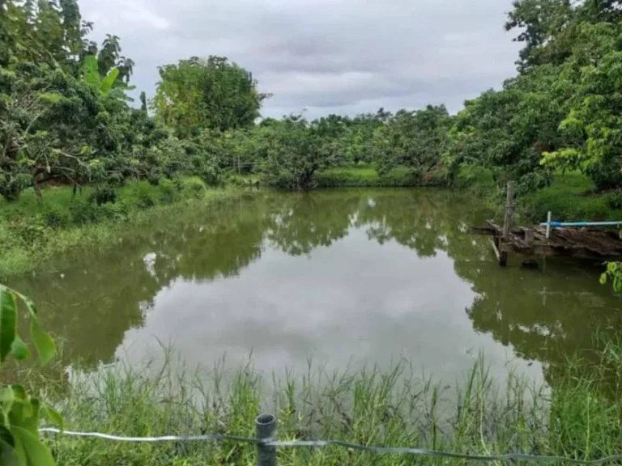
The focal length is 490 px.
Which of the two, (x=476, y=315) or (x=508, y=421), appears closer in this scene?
(x=508, y=421)

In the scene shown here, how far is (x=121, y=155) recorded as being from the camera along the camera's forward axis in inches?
484

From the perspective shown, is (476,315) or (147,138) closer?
(476,315)

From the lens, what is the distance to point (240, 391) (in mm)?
3145

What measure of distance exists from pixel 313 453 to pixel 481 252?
7.90 meters

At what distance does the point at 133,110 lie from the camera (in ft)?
51.0

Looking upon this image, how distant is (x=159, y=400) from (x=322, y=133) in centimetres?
2393

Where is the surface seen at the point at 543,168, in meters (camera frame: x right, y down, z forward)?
(4.58, -1.27, 9.75)

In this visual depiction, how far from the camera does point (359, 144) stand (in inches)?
1048

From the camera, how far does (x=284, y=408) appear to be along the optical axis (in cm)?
338

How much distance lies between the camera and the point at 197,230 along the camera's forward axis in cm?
1291

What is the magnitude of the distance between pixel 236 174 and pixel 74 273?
17712mm

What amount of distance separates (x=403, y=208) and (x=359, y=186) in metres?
8.07

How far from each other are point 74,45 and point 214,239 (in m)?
8.41

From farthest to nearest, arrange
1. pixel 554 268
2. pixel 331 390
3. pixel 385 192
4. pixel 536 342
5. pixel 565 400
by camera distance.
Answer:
pixel 385 192, pixel 554 268, pixel 536 342, pixel 331 390, pixel 565 400

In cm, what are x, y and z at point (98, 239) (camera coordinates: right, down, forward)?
(-445, 14, 1034)

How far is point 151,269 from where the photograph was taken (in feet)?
28.9

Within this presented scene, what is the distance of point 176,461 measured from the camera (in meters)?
2.54

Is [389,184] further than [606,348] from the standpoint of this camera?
Yes

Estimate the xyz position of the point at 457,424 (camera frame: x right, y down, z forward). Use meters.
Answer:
(0.97, 1.28, 3.29)

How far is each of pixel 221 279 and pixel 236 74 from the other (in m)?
28.2

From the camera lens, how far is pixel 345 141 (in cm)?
2641

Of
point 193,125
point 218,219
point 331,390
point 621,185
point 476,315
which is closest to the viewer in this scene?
point 331,390
